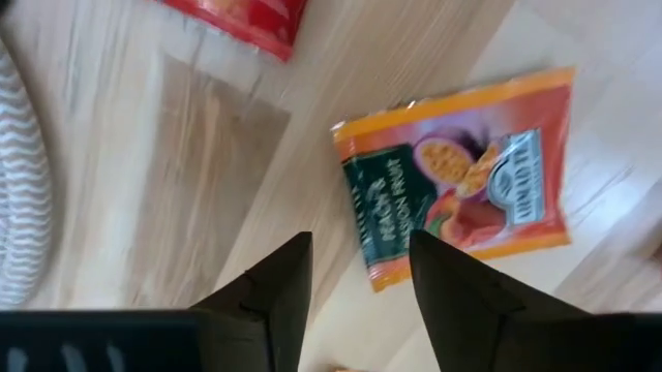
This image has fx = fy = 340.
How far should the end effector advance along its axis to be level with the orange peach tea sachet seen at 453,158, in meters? The along-axis distance from the fingertips to the orange peach tea sachet seen at 453,158 works out to 0.011m.
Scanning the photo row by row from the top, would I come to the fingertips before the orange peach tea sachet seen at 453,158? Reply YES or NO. NO.
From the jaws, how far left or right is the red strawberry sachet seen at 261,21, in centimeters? The left-right offset of the red strawberry sachet seen at 261,21 with respect to the end effector is 3.0cm to the left.
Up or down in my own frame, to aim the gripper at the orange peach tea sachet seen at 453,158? In gripper coordinates, the vertical direction toward the orange peach tea sachet seen at 453,158 is up.
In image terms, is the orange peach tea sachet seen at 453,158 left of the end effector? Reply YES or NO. NO
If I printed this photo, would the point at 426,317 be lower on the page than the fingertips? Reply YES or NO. YES.
